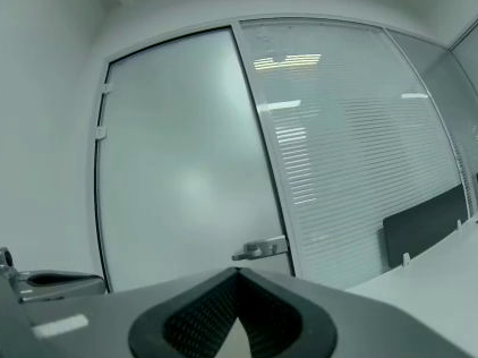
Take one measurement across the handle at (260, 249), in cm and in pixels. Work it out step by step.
True span ≈ 21.0 cm
Opposite edges: (235, 254), (287, 244)
Apparent span = sqrt((287 - 235)^2 + (254 - 244)^2) = 53 px
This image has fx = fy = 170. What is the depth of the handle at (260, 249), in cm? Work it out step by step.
Depth = focal length * true span / apparent span = 170 * 21.0 / 53 = 67.4 cm
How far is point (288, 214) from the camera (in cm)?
64.3
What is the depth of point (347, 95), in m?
0.74
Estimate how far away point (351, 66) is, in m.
0.78
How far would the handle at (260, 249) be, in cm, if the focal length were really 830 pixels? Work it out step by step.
Depth = focal length * true span / apparent span = 830 * 21.0 / 53 = 328.9 cm
